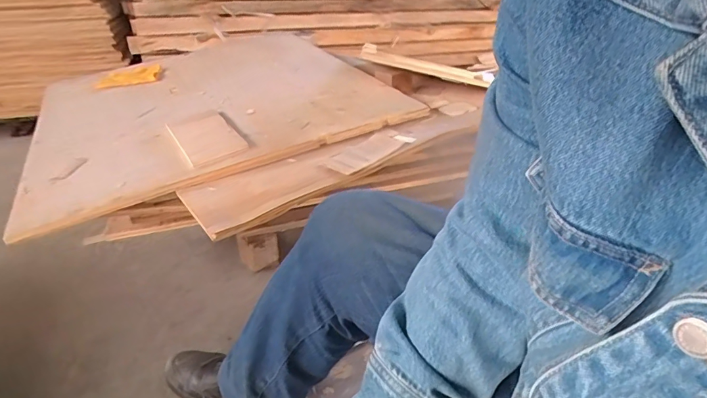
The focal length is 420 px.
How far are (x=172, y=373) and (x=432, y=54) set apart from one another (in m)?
2.30

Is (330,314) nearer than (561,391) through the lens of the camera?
No

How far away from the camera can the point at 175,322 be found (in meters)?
1.01

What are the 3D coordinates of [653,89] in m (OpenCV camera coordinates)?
(0.126, -0.046, 0.178)

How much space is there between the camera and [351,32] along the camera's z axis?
232.0 cm

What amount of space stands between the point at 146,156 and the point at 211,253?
0.38 m

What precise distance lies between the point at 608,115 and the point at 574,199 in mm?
42

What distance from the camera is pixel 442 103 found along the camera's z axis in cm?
128.9

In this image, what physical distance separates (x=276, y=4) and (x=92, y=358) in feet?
6.41

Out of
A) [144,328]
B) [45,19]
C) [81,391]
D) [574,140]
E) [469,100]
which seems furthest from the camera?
[45,19]

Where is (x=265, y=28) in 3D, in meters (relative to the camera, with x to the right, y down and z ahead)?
(-0.444, -0.857, 2.128)

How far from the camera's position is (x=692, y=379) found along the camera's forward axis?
0.563ft

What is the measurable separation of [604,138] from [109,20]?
216.9cm

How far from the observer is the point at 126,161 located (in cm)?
98.5

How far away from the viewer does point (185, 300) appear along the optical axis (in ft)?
3.55

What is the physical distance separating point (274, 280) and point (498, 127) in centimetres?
43.5

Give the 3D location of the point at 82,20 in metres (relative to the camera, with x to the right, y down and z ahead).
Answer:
(-1.090, -0.720, 1.703)

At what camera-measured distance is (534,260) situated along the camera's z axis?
243 mm

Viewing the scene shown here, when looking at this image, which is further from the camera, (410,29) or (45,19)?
(410,29)

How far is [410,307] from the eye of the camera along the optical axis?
0.43 meters

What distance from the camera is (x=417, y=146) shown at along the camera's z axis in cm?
104.2

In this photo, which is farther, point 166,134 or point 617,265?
point 166,134

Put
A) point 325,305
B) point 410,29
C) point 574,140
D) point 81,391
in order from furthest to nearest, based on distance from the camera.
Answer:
point 410,29
point 81,391
point 325,305
point 574,140
